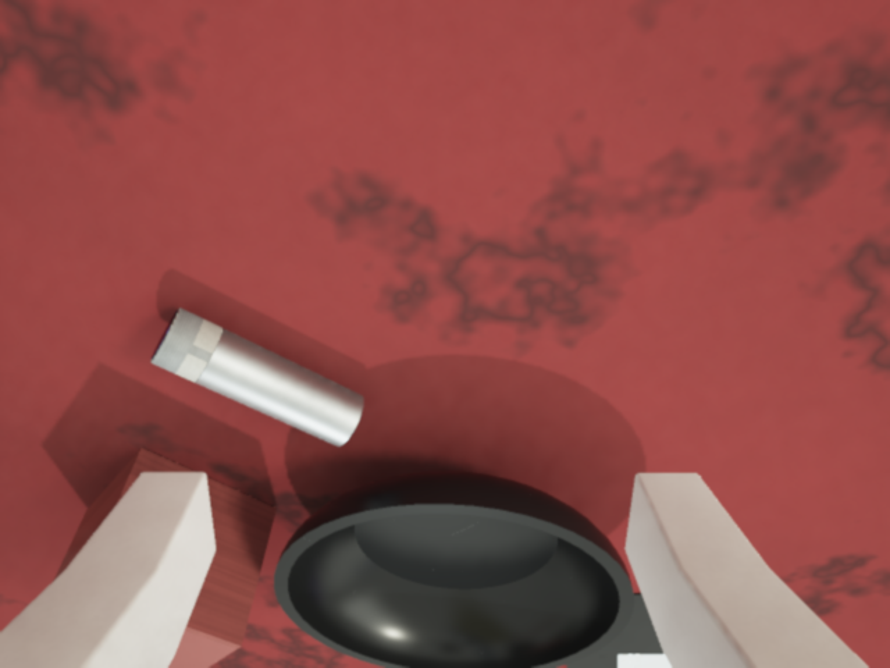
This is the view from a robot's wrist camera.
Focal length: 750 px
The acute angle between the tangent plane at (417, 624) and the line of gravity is 41°.
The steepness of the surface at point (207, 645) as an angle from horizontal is 2°.
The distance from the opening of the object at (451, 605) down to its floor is 21 mm.
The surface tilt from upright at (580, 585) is 45°.
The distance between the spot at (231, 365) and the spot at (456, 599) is 125 mm.
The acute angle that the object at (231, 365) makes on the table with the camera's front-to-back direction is 59°.
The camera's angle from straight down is 44°.
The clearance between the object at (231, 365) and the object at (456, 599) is 13 mm.
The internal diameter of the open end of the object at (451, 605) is 94 mm.
